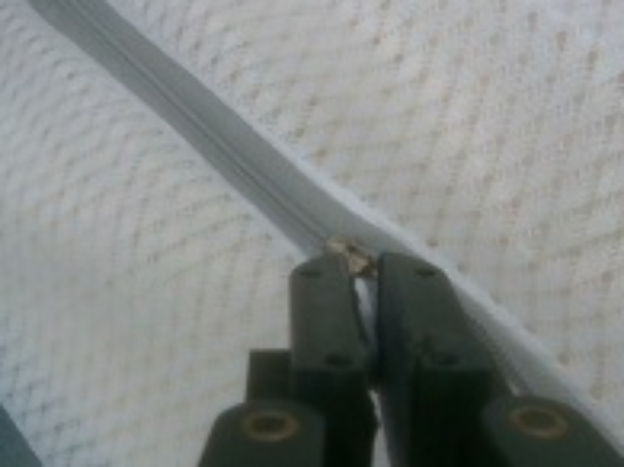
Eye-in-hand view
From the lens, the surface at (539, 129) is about 14.8 cm away.
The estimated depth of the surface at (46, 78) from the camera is 19.8 cm.
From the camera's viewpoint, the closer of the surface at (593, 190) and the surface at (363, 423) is the surface at (363, 423).
